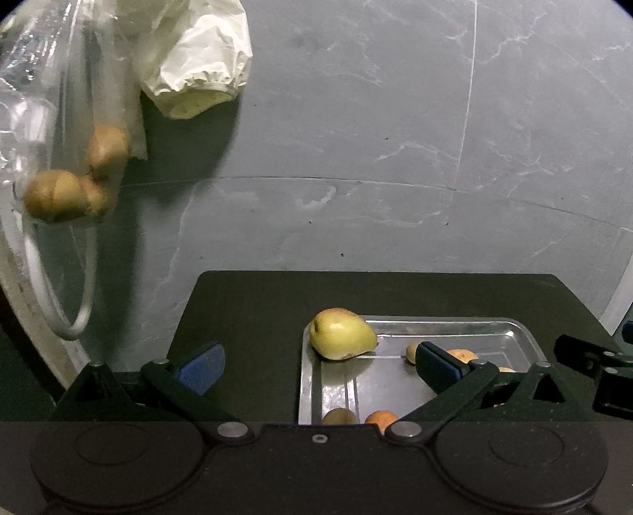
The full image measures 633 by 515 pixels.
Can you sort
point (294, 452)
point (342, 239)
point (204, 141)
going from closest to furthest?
1. point (294, 452)
2. point (204, 141)
3. point (342, 239)

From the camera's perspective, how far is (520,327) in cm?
32.1

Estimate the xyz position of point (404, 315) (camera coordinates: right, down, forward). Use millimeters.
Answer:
(102, 47, 353)

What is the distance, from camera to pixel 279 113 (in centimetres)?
31.4

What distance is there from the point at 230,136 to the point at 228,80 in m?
0.09

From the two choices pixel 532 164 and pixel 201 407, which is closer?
pixel 201 407

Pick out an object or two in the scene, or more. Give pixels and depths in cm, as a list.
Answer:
- crumpled white cloth [197, 67]: 21.4 cm
- yellow-green pear [340, 334]: 26.2 cm
- grey wall [396, 139]: 34.0 cm

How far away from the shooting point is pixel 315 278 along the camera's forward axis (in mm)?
410

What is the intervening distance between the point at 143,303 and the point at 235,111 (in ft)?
1.09

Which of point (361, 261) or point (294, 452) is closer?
point (294, 452)

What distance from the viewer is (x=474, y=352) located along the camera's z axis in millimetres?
304

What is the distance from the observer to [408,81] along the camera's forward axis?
30.8 centimetres

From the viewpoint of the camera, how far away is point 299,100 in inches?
12.21

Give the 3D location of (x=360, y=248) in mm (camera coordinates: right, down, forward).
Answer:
(54, -41, 409)

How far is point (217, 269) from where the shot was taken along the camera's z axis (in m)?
0.41

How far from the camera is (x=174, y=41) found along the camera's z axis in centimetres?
19.2

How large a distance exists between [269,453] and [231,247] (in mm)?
366

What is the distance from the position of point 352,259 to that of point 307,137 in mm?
179
